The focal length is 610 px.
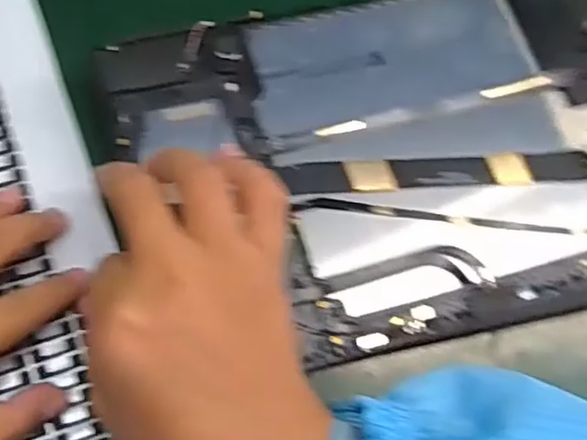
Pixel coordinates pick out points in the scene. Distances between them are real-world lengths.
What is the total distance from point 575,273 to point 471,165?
0.200ft

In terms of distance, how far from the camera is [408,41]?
0.306m

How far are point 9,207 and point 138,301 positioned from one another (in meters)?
0.090

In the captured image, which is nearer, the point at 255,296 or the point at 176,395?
the point at 176,395

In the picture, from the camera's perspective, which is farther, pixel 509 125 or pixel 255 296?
pixel 509 125

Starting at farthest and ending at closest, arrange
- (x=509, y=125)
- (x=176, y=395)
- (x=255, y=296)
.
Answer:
1. (x=509, y=125)
2. (x=255, y=296)
3. (x=176, y=395)

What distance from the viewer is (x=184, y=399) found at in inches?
6.89

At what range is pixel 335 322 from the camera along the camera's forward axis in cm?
24.2

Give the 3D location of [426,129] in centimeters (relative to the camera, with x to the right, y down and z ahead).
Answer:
(5.3, -3.7, 29.0)

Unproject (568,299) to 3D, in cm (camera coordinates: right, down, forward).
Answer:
(10.9, 3.5, 28.4)

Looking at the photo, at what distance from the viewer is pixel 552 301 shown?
28.1cm

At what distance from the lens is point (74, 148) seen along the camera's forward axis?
259mm

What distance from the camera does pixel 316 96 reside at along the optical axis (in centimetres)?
28.0

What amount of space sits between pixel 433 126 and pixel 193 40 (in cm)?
11.0

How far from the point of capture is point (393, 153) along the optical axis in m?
0.280

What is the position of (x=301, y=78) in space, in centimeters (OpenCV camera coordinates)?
(0.0, -6.0, 28.1)

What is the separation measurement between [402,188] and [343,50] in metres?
0.069

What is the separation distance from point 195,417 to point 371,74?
0.587 feet

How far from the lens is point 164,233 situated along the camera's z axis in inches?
7.63

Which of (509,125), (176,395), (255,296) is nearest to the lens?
(176,395)

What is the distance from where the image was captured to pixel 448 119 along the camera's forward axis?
0.296 metres

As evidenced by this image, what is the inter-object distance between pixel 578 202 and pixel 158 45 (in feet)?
0.629
